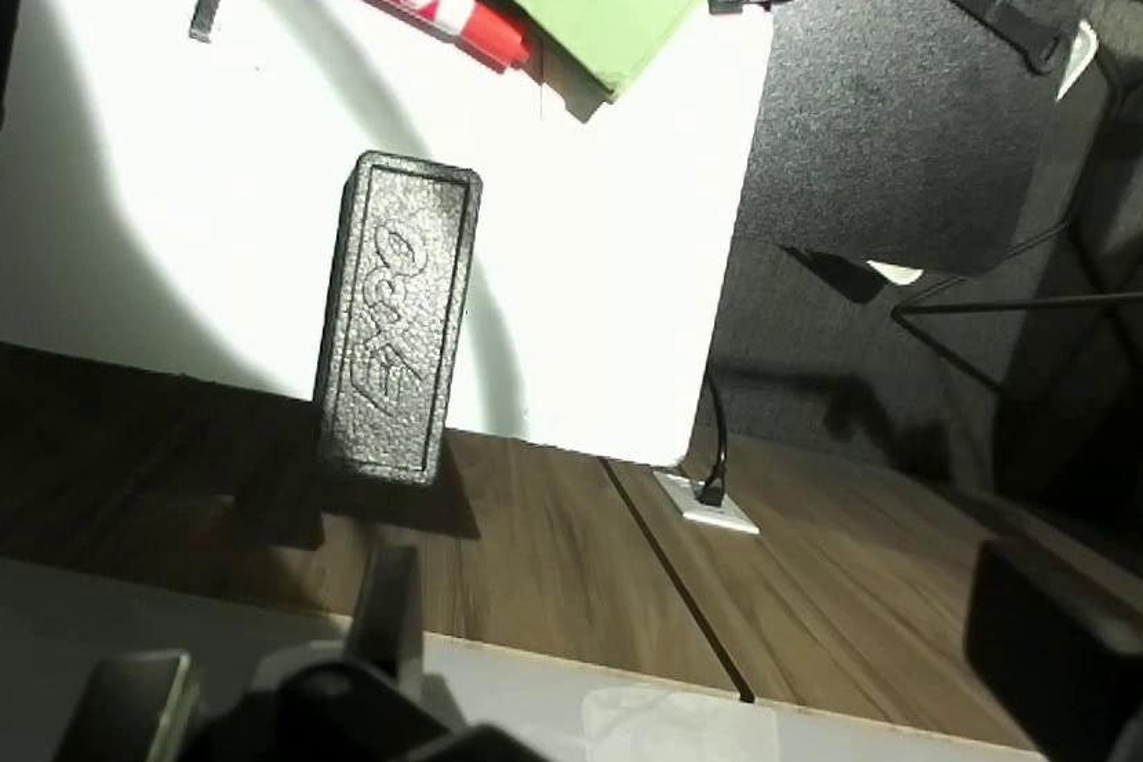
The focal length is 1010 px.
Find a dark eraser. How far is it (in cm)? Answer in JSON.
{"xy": [400, 279], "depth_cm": 40.1}
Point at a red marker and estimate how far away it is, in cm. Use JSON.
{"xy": [473, 31], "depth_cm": 40.2}
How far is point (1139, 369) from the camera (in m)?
1.527
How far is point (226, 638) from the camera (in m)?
0.565
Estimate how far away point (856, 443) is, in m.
1.536
